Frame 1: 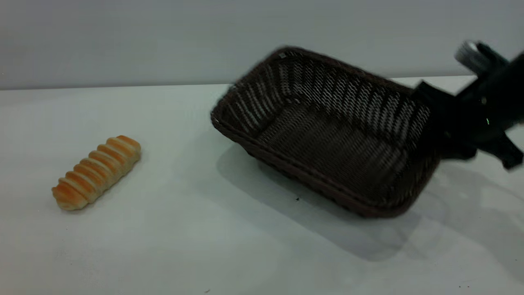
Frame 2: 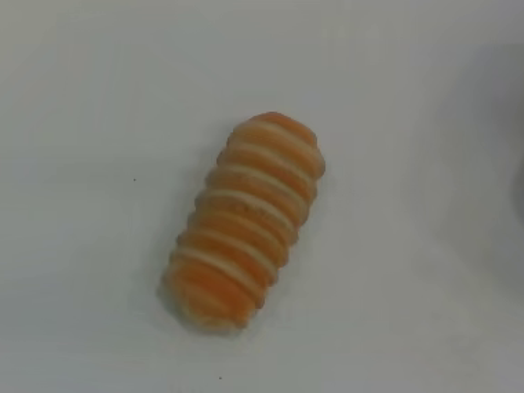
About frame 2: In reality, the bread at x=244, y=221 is 0.062 m wide.
